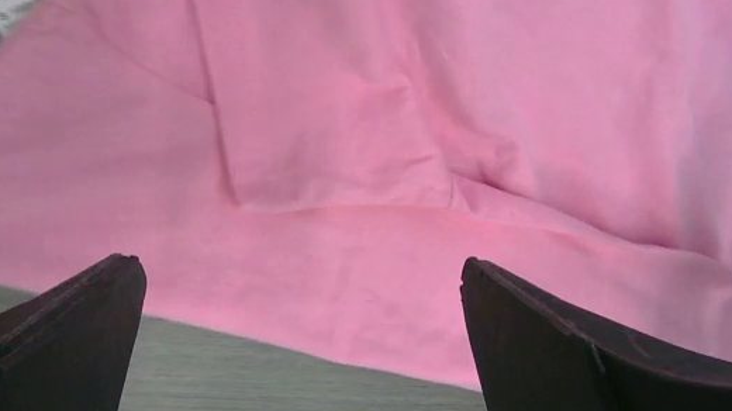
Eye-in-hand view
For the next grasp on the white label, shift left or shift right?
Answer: Left!
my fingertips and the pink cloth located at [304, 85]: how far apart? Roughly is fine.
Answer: Distance is 13 centimeters.
